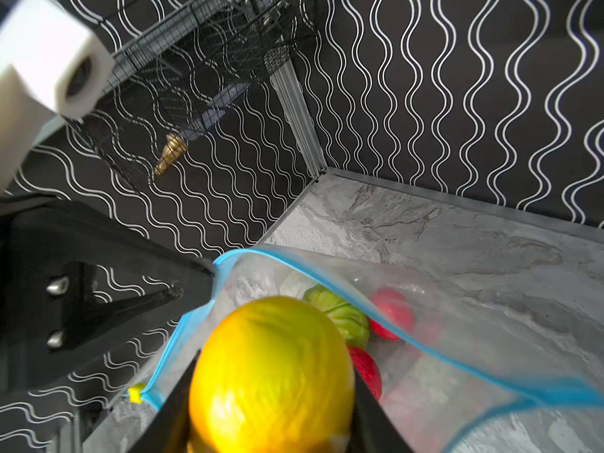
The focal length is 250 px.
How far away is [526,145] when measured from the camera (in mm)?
383

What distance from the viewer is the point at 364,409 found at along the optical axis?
0.253 ft

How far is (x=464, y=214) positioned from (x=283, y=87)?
40.7cm

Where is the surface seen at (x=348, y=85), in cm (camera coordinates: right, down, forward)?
(8.3, -24.9, 48.6)

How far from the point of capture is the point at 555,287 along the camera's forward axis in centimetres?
34.7

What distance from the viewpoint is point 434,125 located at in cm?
44.1

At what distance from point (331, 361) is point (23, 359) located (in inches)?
4.58

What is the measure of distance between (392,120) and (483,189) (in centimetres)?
18.3

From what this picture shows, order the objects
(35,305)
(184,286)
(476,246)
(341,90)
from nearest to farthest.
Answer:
(35,305) < (184,286) < (476,246) < (341,90)

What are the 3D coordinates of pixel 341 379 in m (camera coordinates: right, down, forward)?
(0.010, 0.039, 0.073)

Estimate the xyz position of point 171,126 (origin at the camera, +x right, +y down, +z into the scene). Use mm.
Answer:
(-233, -167, 418)

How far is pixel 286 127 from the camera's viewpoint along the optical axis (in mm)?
608

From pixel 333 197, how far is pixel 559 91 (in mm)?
344

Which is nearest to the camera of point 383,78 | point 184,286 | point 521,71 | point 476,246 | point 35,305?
point 35,305

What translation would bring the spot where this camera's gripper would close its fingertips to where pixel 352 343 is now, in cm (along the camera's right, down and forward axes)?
(7.3, 8.4, 22.7)

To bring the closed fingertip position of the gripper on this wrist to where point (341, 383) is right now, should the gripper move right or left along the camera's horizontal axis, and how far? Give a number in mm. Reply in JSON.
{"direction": "right", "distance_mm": 25}

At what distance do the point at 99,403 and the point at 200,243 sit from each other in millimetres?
364

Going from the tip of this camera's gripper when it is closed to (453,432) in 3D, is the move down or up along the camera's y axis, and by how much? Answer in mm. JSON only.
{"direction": "down", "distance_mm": 152}

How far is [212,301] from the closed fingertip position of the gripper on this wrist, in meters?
0.049

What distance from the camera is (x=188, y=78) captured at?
1.365 feet

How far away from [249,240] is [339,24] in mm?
446

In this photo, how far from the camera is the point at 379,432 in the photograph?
2.73 inches

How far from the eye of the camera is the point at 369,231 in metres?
0.487

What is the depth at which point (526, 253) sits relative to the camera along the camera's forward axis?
380 millimetres

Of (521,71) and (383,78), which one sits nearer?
(521,71)

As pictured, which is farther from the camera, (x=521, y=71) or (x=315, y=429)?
(x=521, y=71)

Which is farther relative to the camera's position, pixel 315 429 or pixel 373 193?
pixel 373 193
